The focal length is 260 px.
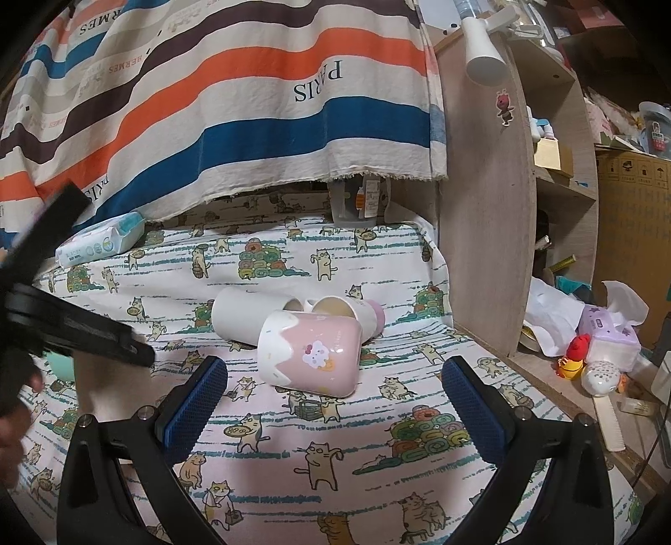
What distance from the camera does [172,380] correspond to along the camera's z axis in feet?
0.862

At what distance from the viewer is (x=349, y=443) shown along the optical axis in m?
0.191

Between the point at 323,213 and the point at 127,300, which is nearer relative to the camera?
the point at 127,300

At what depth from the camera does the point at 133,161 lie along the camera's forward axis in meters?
0.334

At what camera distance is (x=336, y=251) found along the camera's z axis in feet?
1.346

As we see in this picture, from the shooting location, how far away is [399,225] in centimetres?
43.1

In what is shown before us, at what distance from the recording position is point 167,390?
0.241 metres

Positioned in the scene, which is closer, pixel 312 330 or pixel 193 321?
pixel 312 330

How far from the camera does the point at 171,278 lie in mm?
362

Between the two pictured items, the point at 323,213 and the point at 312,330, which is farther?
the point at 323,213

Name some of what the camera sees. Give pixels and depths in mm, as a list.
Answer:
- pink-and-white cup (310, 356): 221 mm
- wooden shelf panel (482, 210): 309 mm
- striped hanging cloth (235, 92): 283 mm
- white cup (248, 317): 321 mm

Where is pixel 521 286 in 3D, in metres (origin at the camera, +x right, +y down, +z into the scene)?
(0.228, 0.004, 0.257)

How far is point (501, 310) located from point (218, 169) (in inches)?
17.22

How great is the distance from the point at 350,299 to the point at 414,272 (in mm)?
170

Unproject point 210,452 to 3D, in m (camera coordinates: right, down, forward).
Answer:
(-0.109, 0.147, 0.169)

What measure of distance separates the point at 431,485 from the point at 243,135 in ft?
1.483

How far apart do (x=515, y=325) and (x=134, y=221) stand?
663 millimetres

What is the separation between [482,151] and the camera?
28.1 centimetres
